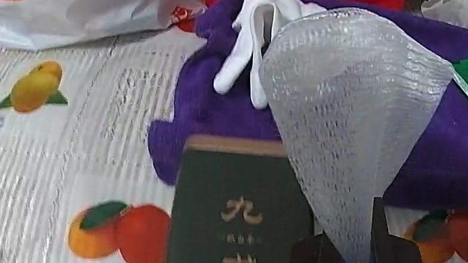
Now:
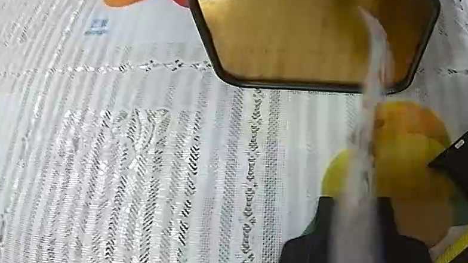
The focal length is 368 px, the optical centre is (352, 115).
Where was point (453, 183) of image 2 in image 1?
out of view
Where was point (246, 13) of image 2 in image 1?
out of view
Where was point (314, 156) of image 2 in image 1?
out of view
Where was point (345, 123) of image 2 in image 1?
out of view
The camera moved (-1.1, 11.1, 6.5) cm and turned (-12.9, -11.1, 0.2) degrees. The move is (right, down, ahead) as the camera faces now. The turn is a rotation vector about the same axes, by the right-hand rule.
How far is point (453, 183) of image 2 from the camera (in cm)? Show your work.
In image 1: out of view, so can't triangulate
Depth by eye ~ 13.9 cm
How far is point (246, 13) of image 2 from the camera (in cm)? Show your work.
In image 1: out of view, so can't triangulate
Depth by eye ~ 11.2 cm
